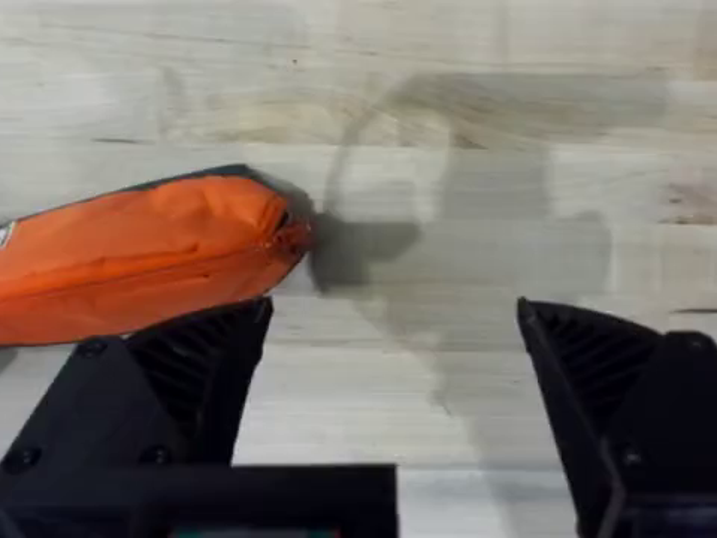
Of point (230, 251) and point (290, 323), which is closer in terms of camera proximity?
point (230, 251)

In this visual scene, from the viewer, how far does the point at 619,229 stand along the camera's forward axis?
0.348 metres

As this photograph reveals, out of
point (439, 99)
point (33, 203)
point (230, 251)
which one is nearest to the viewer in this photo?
point (230, 251)

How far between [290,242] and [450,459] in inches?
7.79

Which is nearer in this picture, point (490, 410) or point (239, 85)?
point (239, 85)

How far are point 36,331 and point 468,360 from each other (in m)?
0.262

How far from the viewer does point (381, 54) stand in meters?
0.337

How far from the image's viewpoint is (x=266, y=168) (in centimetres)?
35.5

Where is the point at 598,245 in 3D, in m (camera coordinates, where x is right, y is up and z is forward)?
(0.158, 0.015, 0.351)

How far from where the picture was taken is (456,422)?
38.2 centimetres

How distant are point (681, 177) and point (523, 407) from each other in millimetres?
185

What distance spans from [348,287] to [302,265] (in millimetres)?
34

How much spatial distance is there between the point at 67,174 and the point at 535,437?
361mm

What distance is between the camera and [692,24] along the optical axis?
0.321m

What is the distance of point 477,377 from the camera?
374 millimetres

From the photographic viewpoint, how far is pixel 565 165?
34.3 cm

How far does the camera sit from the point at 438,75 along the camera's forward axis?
337 millimetres

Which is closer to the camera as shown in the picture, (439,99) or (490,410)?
(439,99)

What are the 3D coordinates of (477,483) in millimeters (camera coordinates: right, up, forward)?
(85, -154, 390)

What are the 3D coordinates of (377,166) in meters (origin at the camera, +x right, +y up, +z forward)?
(0.012, 0.066, 0.350)

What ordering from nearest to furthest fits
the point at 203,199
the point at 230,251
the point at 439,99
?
the point at 230,251 < the point at 203,199 < the point at 439,99

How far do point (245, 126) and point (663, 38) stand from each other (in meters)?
0.265

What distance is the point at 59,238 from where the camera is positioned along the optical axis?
11.99 inches
